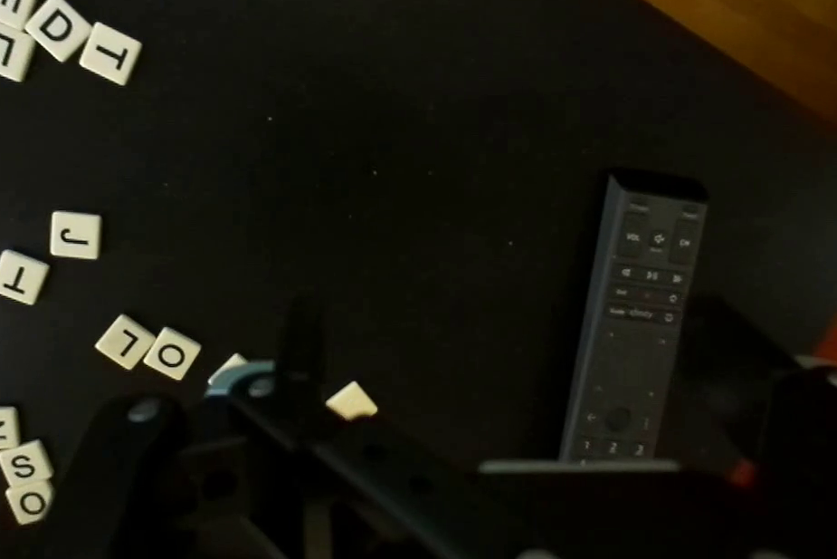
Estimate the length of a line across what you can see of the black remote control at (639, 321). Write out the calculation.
True span ≈ 4.8 cm
Endpoints: (585, 312), (679, 329)
Span in pixels = √((679 - 585)² + (329 - 312)²) = 96 px
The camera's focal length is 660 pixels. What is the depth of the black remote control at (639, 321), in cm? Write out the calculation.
Depth = focal length × true span / span in pixels = 660 × 4.8 / 96 = 33.0 cm
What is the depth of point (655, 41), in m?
0.300
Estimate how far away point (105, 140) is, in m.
0.279
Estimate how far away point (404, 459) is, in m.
0.089
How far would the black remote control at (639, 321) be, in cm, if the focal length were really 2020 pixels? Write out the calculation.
Depth = focal length × true span / span in pixels = 2020 × 4.8 / 96 = 101.0 cm
